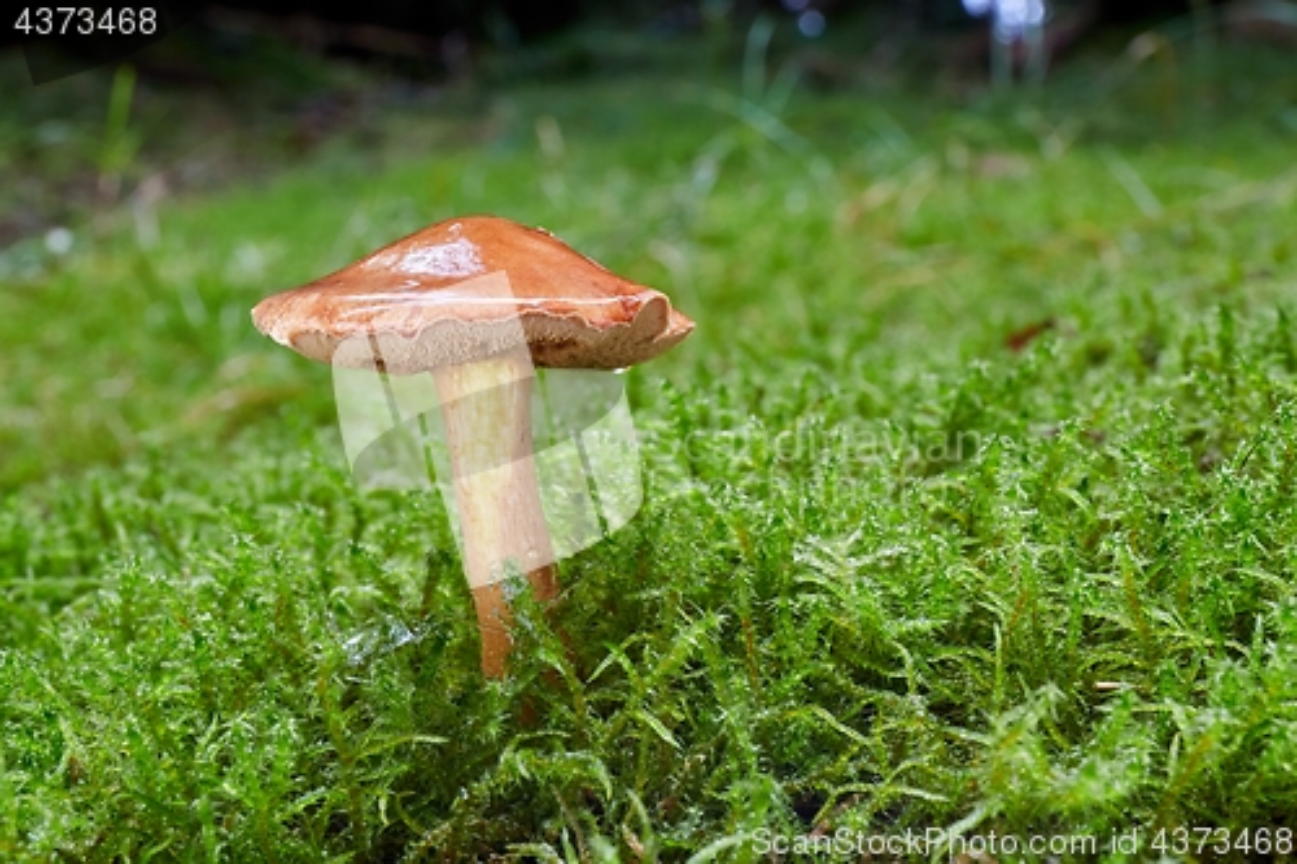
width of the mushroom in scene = 6cm
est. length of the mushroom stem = 5cm
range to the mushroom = 25cm
